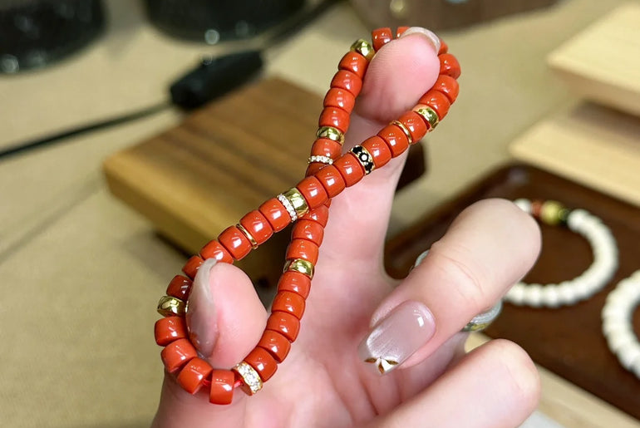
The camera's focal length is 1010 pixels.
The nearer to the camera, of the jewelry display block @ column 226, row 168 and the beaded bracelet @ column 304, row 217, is the beaded bracelet.
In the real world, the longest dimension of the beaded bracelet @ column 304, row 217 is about 3.5 inches.
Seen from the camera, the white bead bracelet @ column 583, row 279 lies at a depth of 12.1 inches.
